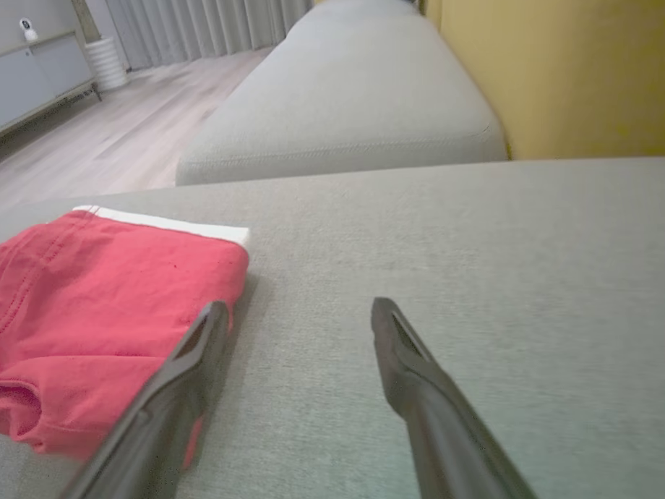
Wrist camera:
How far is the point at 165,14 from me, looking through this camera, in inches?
132.4 inches

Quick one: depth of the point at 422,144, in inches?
22.0 inches

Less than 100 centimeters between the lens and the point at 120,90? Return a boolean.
false

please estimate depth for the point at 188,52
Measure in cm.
354.6 centimeters

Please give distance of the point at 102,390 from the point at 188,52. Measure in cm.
417.2 centimeters

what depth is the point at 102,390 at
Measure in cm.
14.7 centimeters

